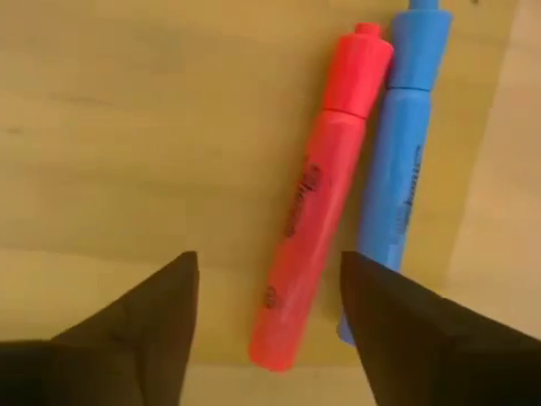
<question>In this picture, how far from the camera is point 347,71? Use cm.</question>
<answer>11.9</answer>
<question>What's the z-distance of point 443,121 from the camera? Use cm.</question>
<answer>14.5</answer>
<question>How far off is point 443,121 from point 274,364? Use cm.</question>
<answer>11.1</answer>
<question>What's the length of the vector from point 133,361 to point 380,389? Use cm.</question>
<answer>6.1</answer>
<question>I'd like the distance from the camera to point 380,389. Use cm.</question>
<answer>8.7</answer>
